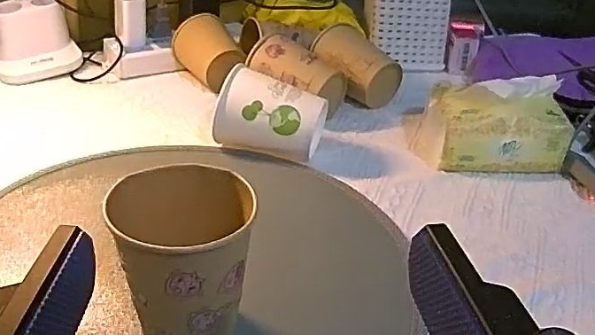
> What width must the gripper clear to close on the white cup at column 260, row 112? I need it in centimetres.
I'd put it at 5.8 centimetres.
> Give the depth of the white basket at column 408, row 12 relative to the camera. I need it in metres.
Its depth is about 0.618 metres.
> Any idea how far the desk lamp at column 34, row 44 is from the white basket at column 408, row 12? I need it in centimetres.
Roughly 44.1 centimetres.
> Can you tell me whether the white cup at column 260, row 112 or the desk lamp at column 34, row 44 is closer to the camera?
Pretty sure it's the white cup.
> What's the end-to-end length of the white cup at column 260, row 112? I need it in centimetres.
Probably 8.6 centimetres.
